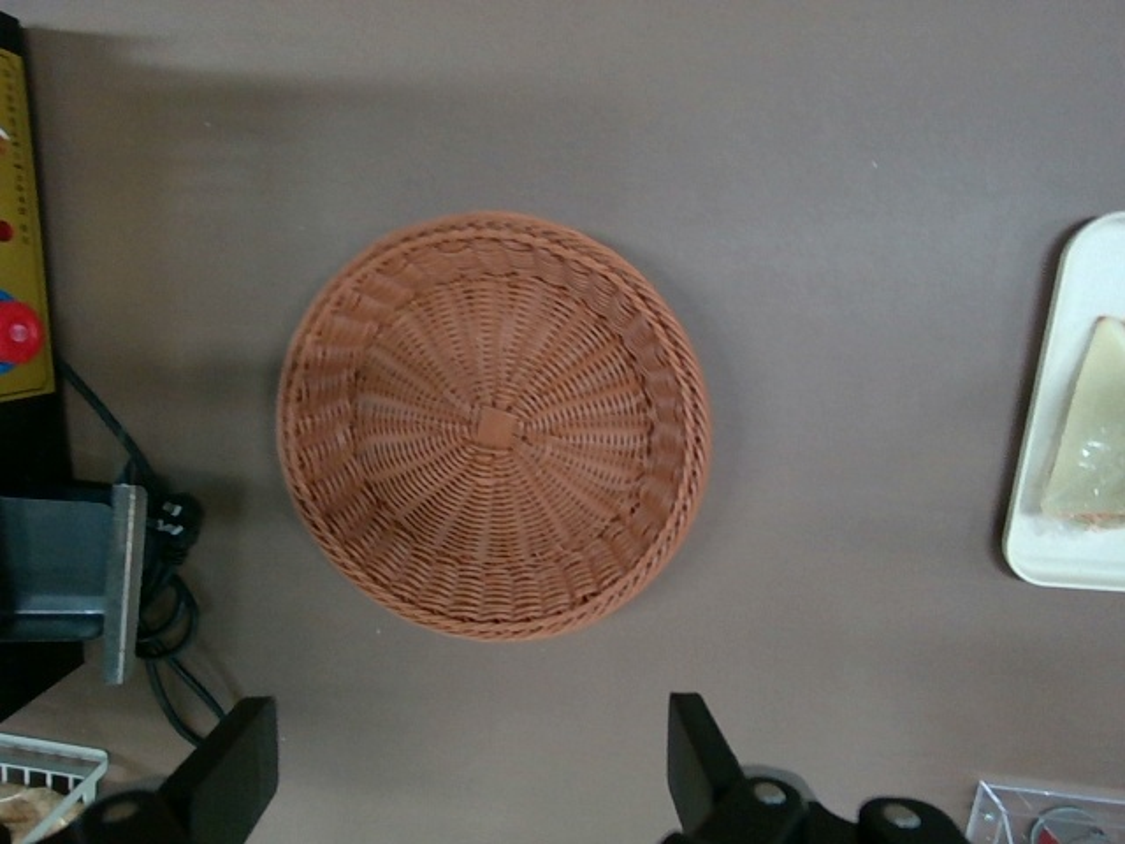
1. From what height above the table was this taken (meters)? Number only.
0.498
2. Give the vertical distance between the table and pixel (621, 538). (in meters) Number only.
0.026
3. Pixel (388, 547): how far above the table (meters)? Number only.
0.027
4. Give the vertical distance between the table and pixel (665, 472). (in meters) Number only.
0.037
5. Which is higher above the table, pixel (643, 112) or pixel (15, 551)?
pixel (15, 551)
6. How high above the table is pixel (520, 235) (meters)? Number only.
0.055
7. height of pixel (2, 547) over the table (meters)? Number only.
0.074
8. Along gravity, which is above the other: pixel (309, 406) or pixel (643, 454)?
pixel (309, 406)
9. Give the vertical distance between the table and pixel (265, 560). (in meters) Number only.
0.000
